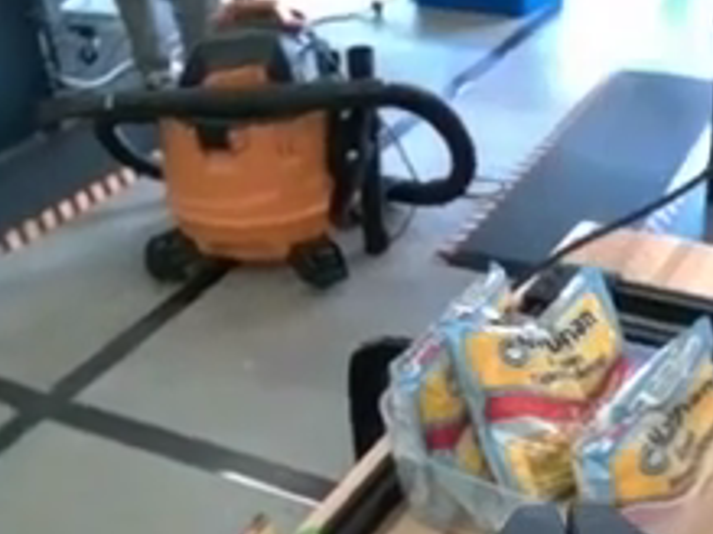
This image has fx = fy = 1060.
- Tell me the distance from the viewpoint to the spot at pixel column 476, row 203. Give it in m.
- 2.68 m.
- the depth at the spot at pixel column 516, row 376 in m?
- 0.60 m.
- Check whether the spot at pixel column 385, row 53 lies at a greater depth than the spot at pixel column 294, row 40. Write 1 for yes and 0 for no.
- 1
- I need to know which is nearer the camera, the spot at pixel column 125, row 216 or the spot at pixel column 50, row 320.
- The spot at pixel column 50, row 320.
